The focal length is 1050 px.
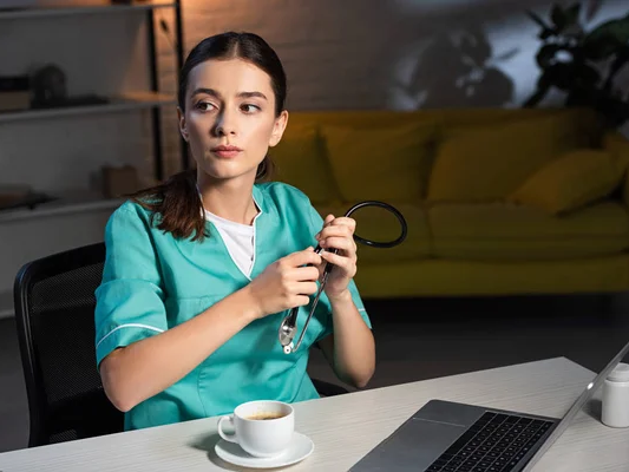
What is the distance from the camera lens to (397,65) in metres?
5.24

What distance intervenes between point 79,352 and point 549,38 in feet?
13.1

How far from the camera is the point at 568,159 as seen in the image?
420 centimetres

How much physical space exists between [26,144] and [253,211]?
3.16 meters

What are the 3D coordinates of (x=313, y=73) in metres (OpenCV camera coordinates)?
(-0.01, -0.79, 5.12)

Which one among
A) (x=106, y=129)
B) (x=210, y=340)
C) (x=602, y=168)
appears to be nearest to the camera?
(x=210, y=340)

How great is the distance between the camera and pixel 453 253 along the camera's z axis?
4115 millimetres

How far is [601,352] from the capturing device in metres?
3.87

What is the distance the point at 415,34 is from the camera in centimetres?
523

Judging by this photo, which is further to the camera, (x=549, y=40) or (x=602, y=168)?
(x=549, y=40)

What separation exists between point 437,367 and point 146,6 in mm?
1990

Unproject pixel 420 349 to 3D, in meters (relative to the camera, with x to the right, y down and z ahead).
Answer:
(0.40, 0.43, 3.99)

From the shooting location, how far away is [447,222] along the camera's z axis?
13.5 ft

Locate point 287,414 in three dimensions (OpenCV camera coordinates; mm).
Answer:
(-37, 241, 1420)

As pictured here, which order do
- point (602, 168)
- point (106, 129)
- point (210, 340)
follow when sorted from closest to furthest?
point (210, 340) → point (602, 168) → point (106, 129)

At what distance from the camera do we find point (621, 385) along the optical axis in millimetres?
1502

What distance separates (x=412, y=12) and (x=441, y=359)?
205cm

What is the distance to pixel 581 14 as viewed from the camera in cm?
538

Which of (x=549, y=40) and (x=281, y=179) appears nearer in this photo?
(x=281, y=179)

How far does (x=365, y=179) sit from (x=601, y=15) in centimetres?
178

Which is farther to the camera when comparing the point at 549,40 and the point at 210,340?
the point at 549,40

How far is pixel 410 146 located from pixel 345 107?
732 millimetres

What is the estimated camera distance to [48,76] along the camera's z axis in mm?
4485
